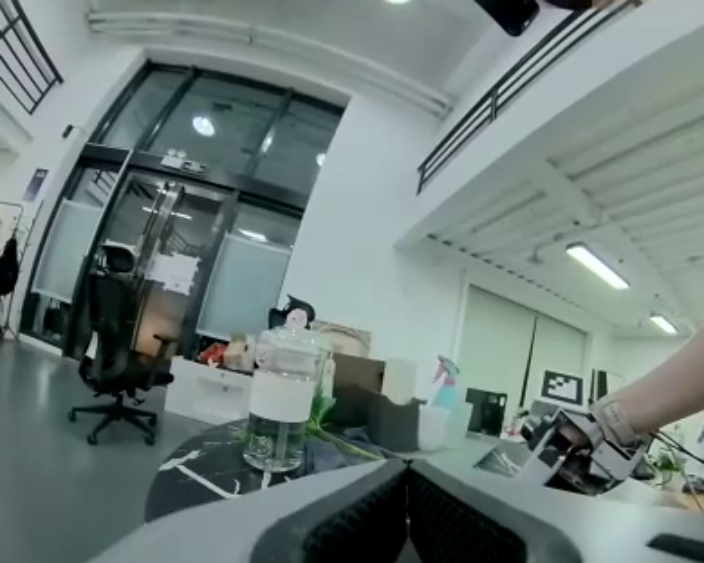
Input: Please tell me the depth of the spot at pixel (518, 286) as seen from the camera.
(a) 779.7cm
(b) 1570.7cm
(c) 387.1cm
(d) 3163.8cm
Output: c
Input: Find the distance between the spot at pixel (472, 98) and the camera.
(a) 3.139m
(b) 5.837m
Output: a
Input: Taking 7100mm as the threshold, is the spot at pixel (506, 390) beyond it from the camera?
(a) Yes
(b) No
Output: b
